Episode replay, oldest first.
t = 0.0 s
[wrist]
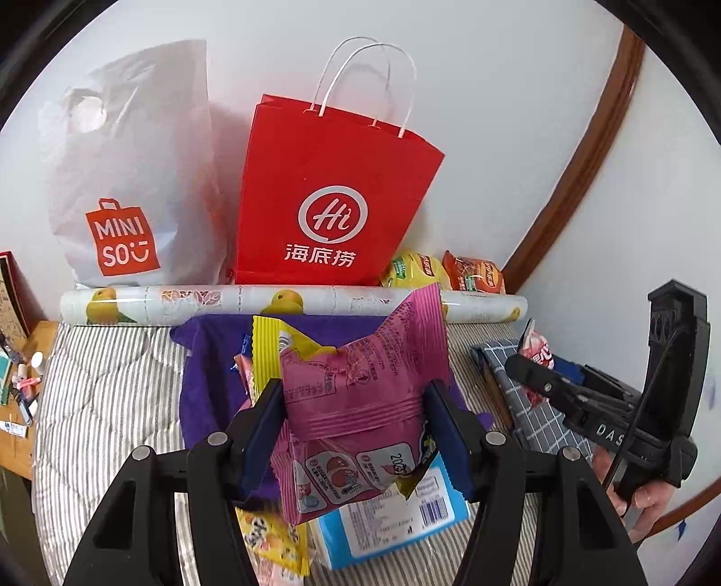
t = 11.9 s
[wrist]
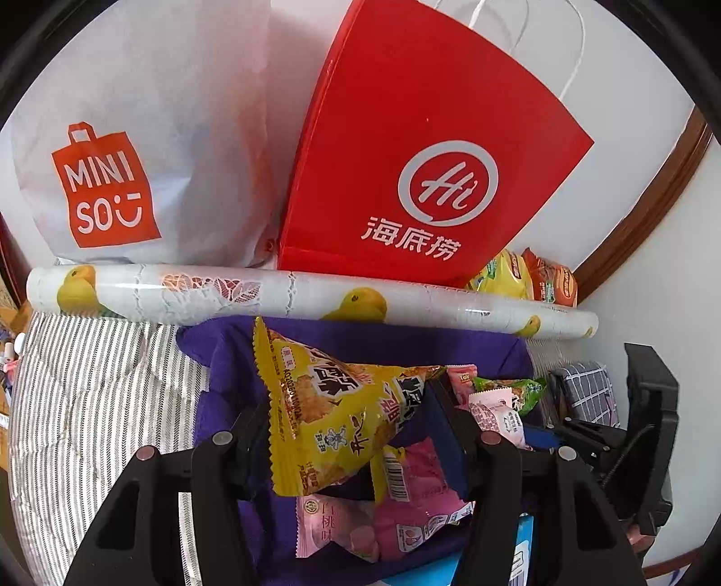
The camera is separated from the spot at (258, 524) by 13.4 cm.
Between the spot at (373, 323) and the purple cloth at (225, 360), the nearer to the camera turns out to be the purple cloth at (225, 360).
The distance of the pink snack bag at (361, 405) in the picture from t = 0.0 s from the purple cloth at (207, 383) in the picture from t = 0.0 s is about 21.4 cm.
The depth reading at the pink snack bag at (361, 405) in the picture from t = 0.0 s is 10.8 cm.
